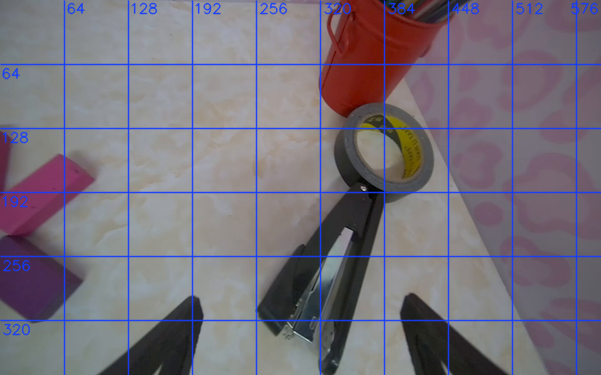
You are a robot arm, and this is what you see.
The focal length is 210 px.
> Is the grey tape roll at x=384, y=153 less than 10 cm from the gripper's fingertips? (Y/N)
N
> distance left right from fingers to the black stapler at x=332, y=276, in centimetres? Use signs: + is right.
2.8
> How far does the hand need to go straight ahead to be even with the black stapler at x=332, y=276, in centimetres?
6.7
